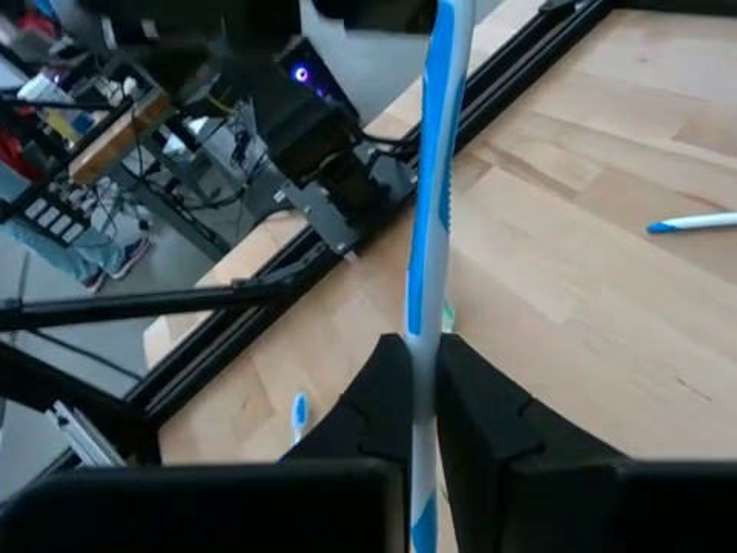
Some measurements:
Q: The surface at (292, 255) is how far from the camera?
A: Around 586 mm
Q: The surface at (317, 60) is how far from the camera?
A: Around 2325 mm
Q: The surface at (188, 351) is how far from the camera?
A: Around 582 mm
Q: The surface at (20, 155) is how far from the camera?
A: Around 1695 mm
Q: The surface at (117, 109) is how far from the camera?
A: Around 1586 mm
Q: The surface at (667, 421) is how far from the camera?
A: Around 298 mm
